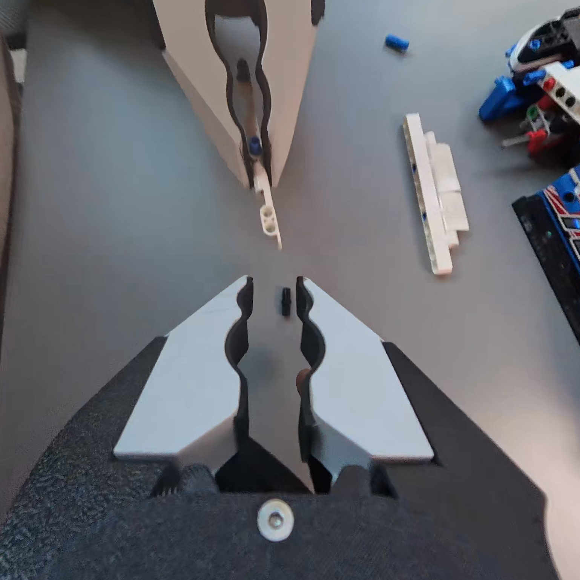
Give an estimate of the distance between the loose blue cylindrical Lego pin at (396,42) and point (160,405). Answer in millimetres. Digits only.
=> 257
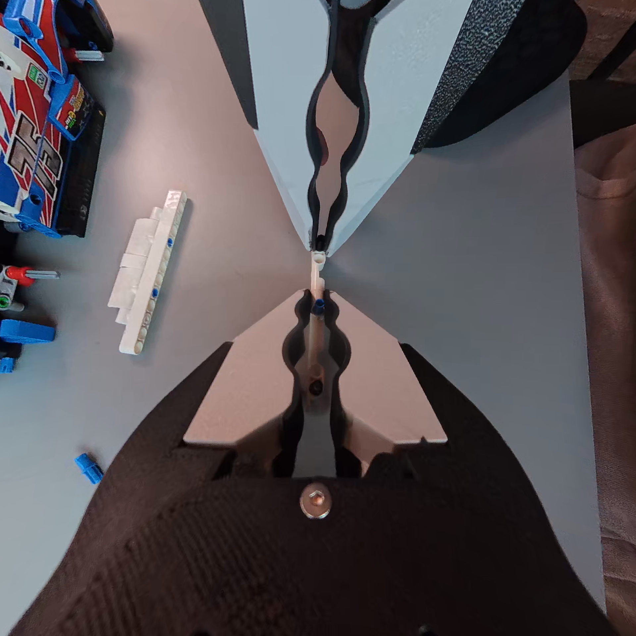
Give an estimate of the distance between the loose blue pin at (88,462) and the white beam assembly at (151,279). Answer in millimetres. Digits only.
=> 97
